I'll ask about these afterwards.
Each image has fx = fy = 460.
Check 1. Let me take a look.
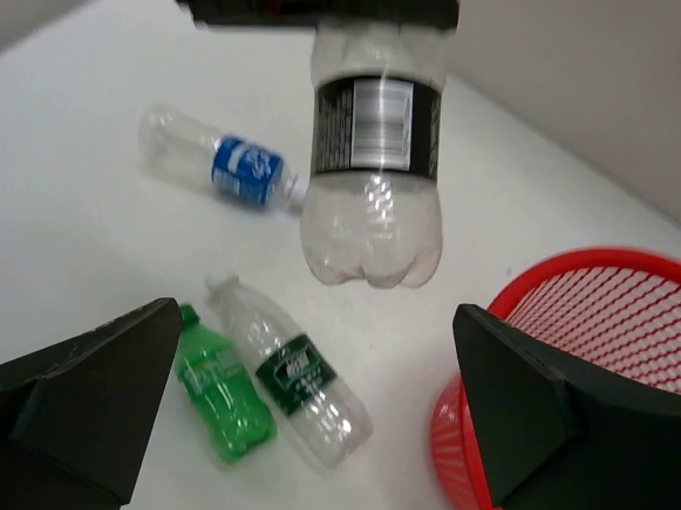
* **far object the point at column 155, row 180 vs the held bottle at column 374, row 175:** The point at column 155, row 180
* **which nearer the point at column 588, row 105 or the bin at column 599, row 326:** The bin at column 599, row 326
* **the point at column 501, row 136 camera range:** 65.2 centimeters
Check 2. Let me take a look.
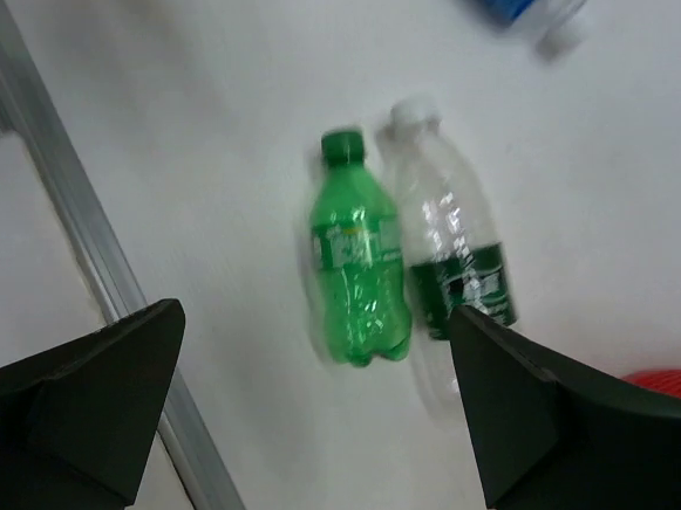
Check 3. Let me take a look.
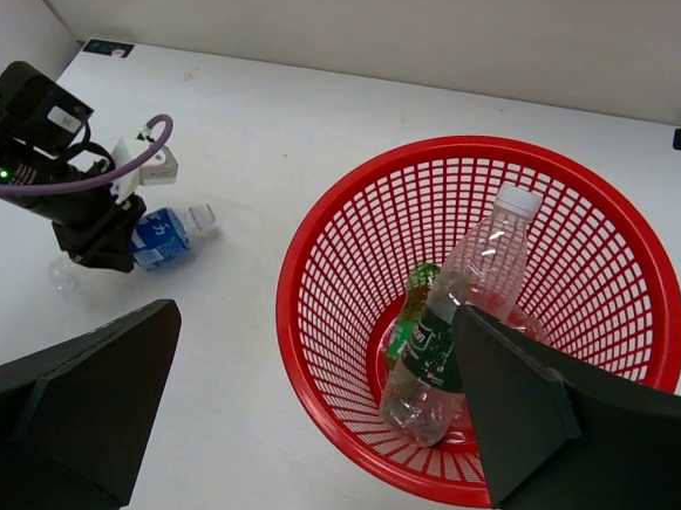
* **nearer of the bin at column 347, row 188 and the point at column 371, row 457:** The point at column 371, row 457
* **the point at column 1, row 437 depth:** 7.1 centimeters
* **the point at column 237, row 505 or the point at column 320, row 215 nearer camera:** The point at column 320, row 215
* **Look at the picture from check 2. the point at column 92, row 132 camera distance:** 35.0 centimeters
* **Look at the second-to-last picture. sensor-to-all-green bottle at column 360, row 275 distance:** 30.4 centimeters
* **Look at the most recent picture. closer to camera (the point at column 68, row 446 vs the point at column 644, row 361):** The point at column 68, row 446
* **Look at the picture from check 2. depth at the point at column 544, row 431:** 8.2 centimeters
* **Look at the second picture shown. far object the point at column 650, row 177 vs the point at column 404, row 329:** The point at column 650, row 177
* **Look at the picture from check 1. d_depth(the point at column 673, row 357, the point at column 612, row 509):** 31.6 centimeters
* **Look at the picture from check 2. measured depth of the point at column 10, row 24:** 34.9 centimeters
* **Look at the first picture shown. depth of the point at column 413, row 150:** 20.1 centimeters
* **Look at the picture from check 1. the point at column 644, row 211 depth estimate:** 62.0 centimeters
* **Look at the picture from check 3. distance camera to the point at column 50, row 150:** 41.8 centimeters
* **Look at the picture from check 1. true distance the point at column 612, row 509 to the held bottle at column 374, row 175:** 15.3 centimeters
